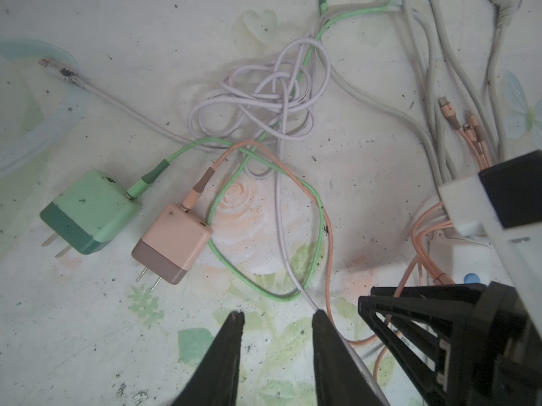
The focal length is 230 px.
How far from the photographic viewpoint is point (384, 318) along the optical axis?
19.3 cm

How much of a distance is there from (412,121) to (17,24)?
1.187 feet

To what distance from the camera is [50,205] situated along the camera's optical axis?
162 mm

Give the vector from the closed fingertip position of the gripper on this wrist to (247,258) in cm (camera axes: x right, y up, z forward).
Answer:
(-2.4, 0.0, 11.8)

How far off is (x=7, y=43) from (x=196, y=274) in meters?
0.223

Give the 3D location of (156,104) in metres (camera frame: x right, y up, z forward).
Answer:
(-0.099, 0.080, 0.199)

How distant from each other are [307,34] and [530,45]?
326 mm

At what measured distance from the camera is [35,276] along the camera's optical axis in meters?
0.182

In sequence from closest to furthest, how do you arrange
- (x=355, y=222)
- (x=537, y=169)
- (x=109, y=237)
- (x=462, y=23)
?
(x=537, y=169) → (x=109, y=237) → (x=355, y=222) → (x=462, y=23)

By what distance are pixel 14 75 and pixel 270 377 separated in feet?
1.034

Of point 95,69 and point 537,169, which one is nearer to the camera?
point 537,169

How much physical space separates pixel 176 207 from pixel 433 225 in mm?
265

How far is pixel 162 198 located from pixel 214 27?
0.154m

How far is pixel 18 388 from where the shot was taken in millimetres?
179

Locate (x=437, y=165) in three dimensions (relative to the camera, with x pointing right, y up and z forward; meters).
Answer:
(0.191, 0.040, 0.254)

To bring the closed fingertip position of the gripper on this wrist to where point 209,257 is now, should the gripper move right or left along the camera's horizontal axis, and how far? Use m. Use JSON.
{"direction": "left", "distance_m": 0.057}

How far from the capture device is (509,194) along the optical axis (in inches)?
4.15

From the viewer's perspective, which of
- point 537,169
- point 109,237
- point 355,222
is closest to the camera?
point 537,169

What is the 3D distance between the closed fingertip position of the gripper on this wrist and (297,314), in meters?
0.139

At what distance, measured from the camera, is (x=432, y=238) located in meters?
0.254

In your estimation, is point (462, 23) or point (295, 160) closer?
point (295, 160)

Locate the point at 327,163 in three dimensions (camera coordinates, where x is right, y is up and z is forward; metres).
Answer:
(0.057, 0.038, 0.230)

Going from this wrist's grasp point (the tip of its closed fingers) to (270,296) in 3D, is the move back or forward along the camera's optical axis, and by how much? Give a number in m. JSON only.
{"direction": "forward", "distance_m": 0.118}

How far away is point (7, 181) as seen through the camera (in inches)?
7.04

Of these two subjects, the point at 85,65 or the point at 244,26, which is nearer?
the point at 85,65

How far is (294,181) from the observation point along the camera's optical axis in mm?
218

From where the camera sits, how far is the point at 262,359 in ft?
0.706
